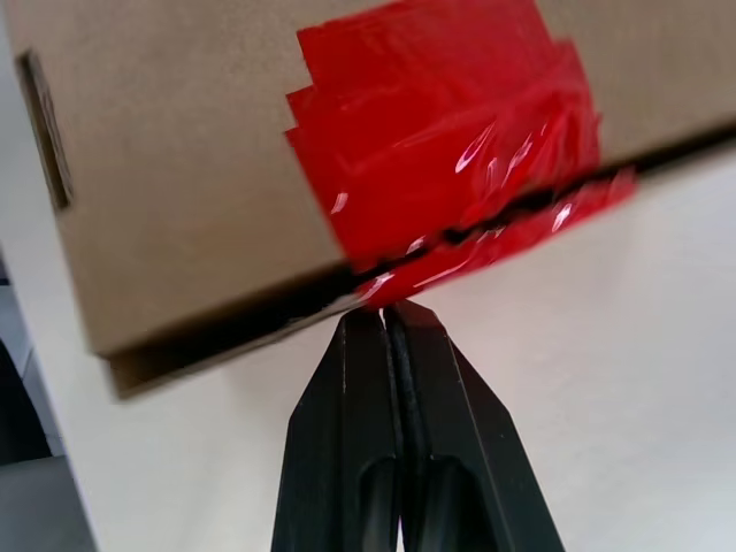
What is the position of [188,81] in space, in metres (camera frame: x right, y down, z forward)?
(-0.032, -0.036, 0.085)

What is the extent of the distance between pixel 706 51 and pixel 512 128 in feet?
0.136

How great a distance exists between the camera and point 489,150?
0.261 ft

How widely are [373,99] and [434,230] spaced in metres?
0.027

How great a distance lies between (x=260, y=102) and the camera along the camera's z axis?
83 millimetres

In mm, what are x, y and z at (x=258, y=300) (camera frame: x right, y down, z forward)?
(-17, 5, 78)

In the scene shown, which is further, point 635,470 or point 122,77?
point 635,470

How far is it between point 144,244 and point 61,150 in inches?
0.92

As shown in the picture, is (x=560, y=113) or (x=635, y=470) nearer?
(x=560, y=113)

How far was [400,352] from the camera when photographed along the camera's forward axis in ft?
0.245

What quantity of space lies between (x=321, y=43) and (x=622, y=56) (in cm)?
5.6

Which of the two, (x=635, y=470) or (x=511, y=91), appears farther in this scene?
(x=635, y=470)

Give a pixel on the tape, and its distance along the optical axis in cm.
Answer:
[450,171], 7.9 cm

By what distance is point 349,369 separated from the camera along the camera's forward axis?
71 mm

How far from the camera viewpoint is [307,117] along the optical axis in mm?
82

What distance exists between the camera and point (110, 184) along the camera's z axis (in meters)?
0.082

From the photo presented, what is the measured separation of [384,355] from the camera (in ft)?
0.241

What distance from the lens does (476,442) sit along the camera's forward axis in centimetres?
6.0
